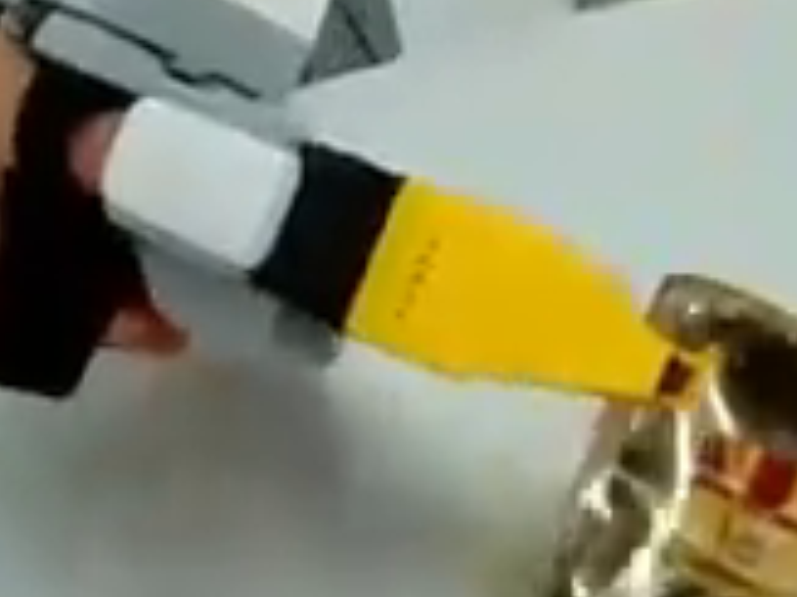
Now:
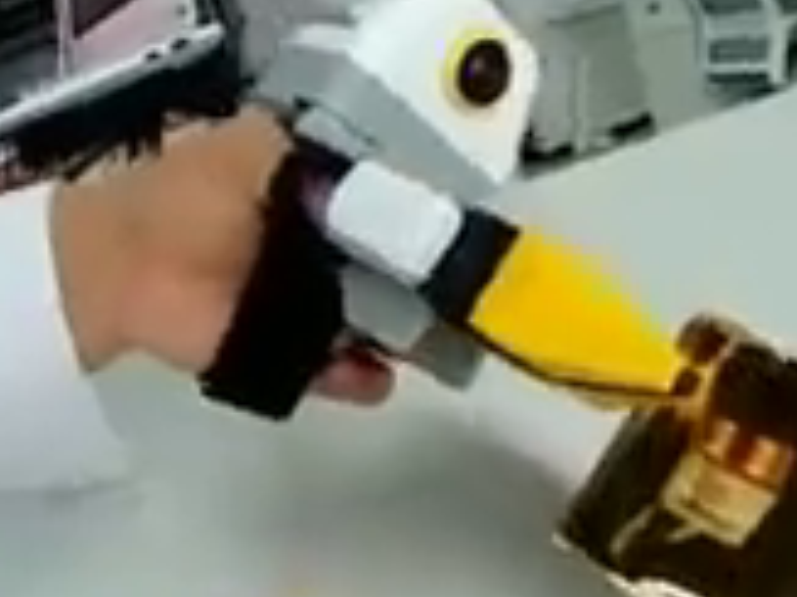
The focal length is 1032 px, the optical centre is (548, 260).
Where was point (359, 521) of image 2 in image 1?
[298, 577]
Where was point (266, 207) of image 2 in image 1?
moved
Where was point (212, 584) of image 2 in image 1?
out of view
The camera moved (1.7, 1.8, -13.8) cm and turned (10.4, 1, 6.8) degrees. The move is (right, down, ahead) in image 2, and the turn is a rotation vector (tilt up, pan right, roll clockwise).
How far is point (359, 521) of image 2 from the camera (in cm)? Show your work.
In image 1: (298, 577)
Lens distortion: too large to triangulate
Estimated depth ≈ 31.1 cm
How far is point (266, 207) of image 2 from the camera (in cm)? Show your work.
In image 1: it moved, so can't triangulate
Estimated depth ≈ 26.2 cm
